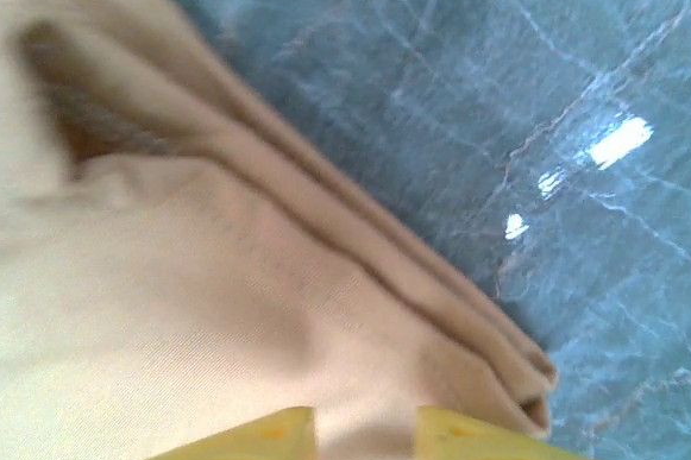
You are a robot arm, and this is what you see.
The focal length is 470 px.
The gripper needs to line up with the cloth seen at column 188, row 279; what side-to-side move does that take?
Something like 0.035 m to the left.
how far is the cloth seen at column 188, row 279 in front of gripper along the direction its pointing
Around 0.012 m forward.
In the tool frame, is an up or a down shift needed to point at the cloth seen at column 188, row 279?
It's up.
